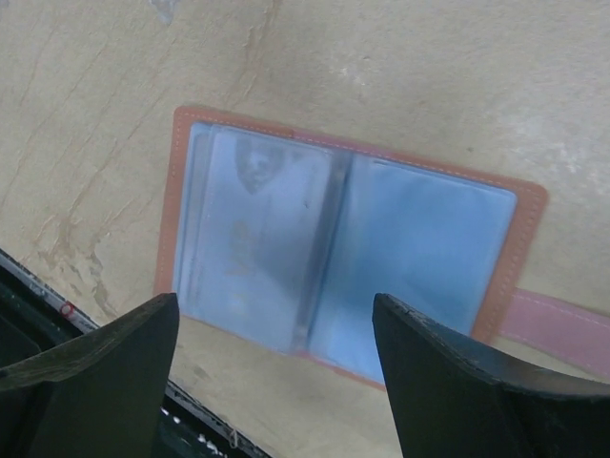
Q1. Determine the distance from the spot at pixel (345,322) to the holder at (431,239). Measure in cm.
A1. Approximately 5.2 centimeters.

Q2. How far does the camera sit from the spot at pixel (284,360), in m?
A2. It's about 0.208 meters away.

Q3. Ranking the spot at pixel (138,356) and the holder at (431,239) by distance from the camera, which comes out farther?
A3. The more distant is the holder at (431,239).

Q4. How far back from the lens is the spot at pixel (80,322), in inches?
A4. That's 9.7 inches.

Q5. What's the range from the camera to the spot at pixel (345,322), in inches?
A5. I'd say 7.3 inches.

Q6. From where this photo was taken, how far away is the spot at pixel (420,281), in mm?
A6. Estimated at 173 millimeters.

